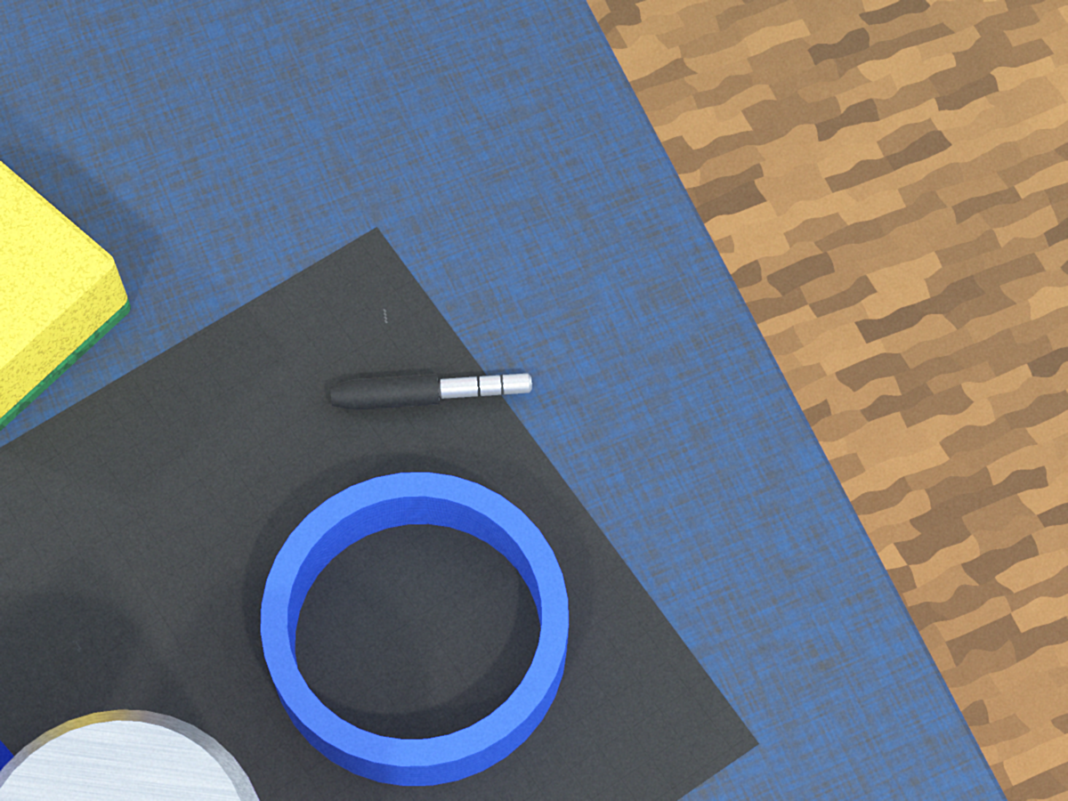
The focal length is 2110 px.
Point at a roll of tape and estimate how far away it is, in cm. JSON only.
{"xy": [376, 515], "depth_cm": 65.3}
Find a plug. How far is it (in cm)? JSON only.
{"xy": [422, 390], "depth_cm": 67.5}
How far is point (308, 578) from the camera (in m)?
0.65
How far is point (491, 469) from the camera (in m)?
0.67
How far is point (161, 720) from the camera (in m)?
0.53
